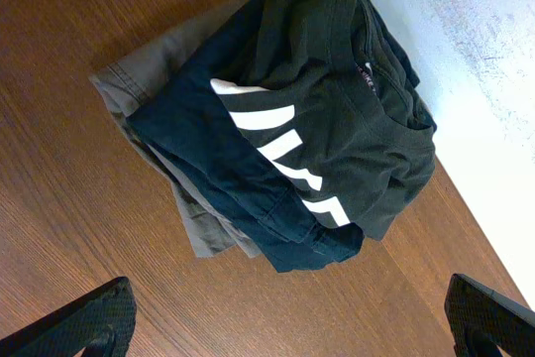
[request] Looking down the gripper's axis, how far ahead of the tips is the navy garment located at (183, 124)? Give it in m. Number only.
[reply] 0.202
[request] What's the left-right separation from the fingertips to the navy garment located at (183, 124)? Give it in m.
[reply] 0.095 left
